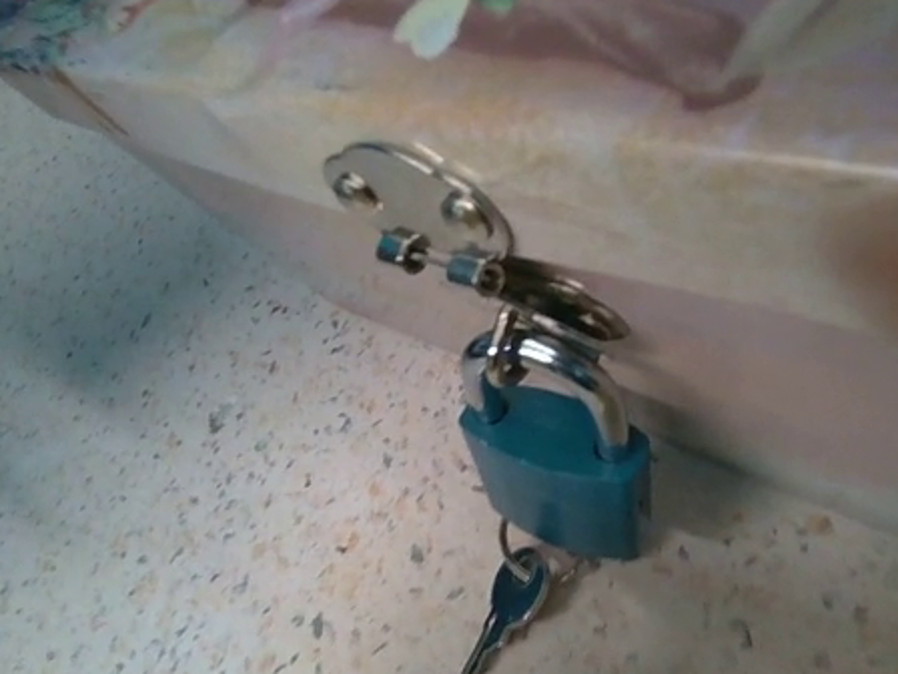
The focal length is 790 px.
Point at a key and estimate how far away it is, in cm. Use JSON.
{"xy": [516, 600], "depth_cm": 13.5}
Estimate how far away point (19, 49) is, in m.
0.119
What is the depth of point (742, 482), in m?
0.124
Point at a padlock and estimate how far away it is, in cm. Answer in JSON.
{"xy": [564, 464], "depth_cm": 9.9}
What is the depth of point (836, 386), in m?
0.072
